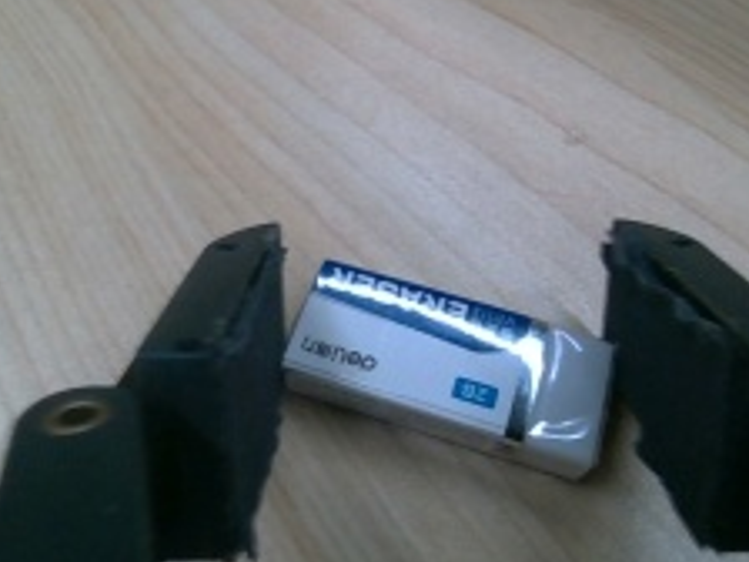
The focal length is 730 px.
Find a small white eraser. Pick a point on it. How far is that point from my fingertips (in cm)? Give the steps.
Where the fingertips would meet: at (444, 269), depth ≈ 11.2 cm
Small white eraser: at (439, 369), depth ≈ 8.4 cm
Ahead = object depth - fingertip depth = 8.4 - 11.2 = -2.8 cm
Right of the fingertips ≈ -0.3 cm
Down from the fingertips ≈ 1.0 cm
Distance = sqrt(ahead^2 + right^2 + down^2) = sqrt((-2.8)^2 + (-0.3)^2 + 1.0^2) = 3.0 cm
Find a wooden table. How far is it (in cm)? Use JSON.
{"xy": [15, 78], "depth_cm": 13.7}
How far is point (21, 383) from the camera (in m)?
0.107
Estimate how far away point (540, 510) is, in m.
0.097
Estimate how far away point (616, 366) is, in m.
0.088
